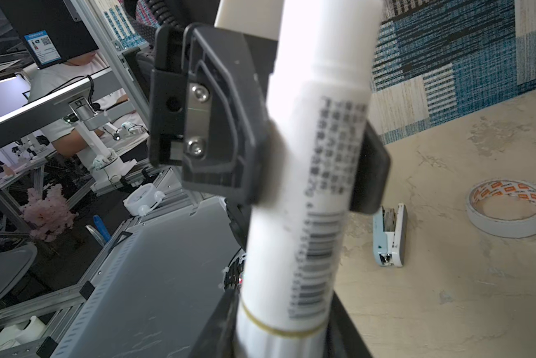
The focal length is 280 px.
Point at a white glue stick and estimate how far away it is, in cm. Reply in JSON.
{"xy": [320, 80], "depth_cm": 5.9}
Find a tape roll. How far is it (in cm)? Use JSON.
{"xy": [510, 228], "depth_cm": 36.2}
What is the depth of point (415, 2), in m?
0.611
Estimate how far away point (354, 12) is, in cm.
5.9
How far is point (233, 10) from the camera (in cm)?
13.5
